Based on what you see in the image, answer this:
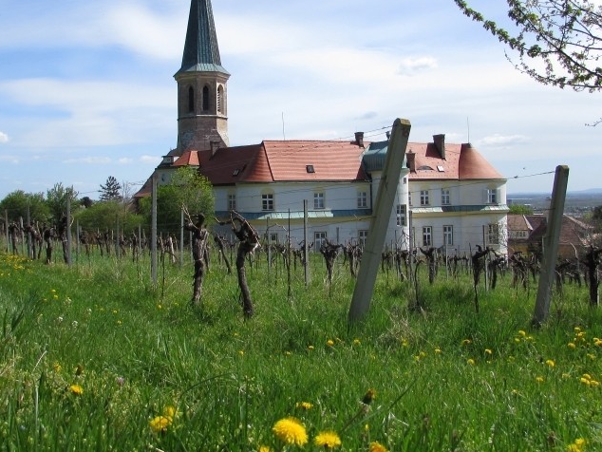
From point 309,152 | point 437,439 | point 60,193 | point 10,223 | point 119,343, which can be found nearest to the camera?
point 437,439

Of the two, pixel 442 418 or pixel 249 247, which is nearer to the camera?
pixel 442 418

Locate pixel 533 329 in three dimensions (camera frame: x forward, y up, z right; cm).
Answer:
(686, -97, 218)

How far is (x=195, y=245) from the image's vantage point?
11.5m

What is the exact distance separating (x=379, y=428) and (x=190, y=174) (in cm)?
6052

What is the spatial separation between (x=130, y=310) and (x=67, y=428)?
272 inches

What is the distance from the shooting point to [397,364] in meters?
4.98

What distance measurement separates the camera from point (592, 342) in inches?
237

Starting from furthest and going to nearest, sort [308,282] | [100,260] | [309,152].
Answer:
[309,152] > [100,260] > [308,282]

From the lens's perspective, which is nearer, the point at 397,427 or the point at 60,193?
the point at 397,427

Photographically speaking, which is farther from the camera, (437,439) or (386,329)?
(386,329)

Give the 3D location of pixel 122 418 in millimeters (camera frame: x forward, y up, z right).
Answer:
(2594, -689, -641)

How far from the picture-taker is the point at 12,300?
7.51 meters

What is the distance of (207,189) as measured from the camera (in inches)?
2489

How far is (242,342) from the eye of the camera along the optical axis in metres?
6.30

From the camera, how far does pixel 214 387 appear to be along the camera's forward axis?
9.96 feet

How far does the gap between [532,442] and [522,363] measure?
2552 millimetres

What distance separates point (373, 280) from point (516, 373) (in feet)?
7.79

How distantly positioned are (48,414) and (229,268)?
13.6 m

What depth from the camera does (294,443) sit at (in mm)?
2116

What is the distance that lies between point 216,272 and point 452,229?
5726 cm

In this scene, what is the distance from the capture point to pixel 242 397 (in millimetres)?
3026

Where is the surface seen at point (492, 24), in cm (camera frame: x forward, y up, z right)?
(967, 277, 262)
